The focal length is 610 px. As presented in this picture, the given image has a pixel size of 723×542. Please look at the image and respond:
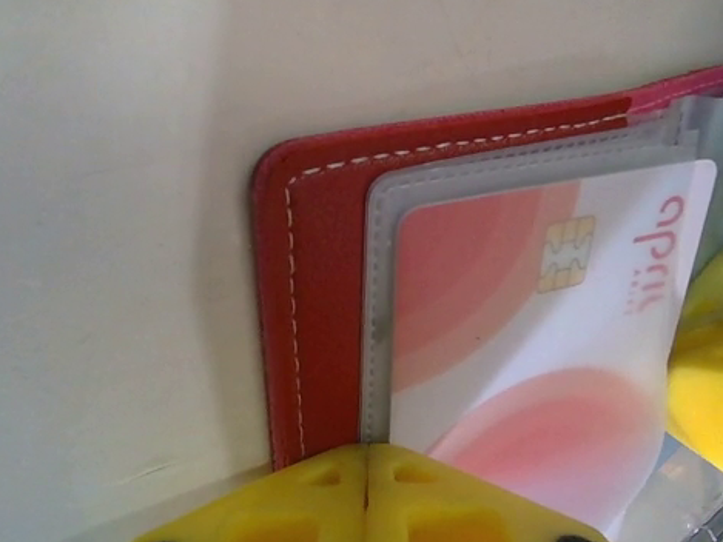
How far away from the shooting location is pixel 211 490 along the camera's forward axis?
8.0 centimetres

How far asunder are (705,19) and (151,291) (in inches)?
4.09

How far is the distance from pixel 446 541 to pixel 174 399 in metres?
0.036

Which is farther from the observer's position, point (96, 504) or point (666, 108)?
point (666, 108)

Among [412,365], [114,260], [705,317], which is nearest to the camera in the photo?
[114,260]

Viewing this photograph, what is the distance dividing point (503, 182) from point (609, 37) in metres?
0.033

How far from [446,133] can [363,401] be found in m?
0.037

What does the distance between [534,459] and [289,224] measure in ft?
0.223

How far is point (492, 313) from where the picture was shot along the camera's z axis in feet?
0.284

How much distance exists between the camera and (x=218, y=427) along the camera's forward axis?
7.6 centimetres

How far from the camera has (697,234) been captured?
101 mm

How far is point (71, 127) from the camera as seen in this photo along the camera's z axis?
0.170 ft

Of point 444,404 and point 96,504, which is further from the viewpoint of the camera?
point 444,404

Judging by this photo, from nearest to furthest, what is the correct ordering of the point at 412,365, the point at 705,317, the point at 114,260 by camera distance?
the point at 114,260 → the point at 412,365 → the point at 705,317

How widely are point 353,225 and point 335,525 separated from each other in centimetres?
3.4

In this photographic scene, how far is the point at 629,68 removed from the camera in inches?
3.84

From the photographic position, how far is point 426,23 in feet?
0.229

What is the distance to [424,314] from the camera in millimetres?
81

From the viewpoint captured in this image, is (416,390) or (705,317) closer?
(416,390)

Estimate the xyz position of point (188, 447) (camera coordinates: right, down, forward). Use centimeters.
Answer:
(-2.1, 2.2, 7.4)

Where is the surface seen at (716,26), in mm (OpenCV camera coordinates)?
(65, -44, 108)

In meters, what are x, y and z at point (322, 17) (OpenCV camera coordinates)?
(-0.004, -0.026, 0.062)

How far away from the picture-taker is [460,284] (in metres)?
0.081
